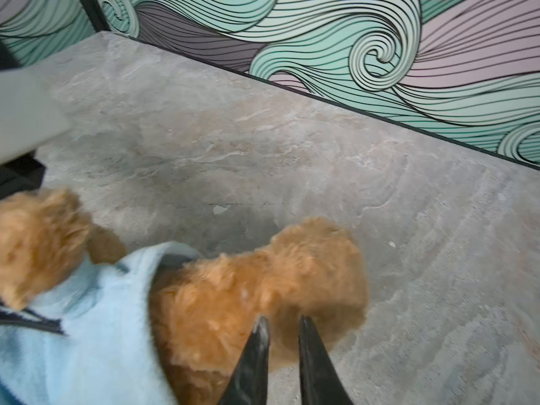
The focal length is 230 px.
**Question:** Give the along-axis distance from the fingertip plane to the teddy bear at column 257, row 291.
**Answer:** 0.6 inches

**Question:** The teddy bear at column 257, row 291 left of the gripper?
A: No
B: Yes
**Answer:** B

